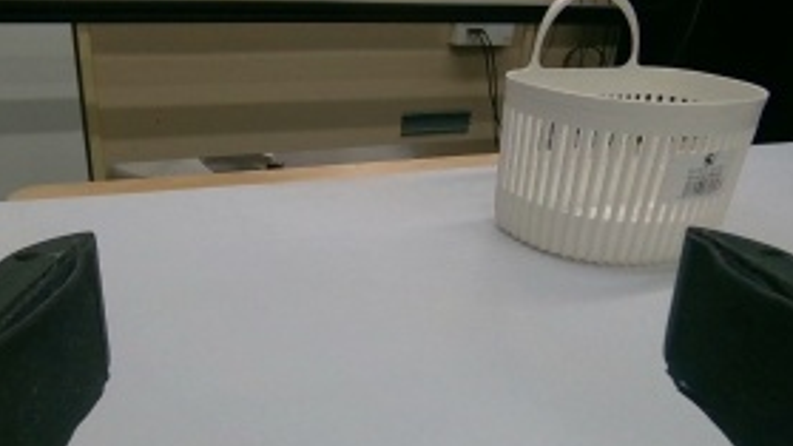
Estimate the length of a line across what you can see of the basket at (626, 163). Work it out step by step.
Physical size: about 14.2 cm
Edges: (508, 94), (738, 177)
Size in pixels = sqrt((738 - 508)^2 + (177 - 94)^2) = 245 px
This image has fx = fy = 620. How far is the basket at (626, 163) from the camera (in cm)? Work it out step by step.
Depth = focal length * physical size / size in pixels = 620 * 14.2 / 245 = 35.9 cm
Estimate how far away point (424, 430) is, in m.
0.23
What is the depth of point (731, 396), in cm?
8.1
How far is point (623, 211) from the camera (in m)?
0.35
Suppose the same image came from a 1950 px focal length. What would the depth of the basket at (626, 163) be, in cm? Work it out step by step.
Depth = focal length * physical size / size in pixels = 1950 * 14.2 / 245 = 113.0 cm
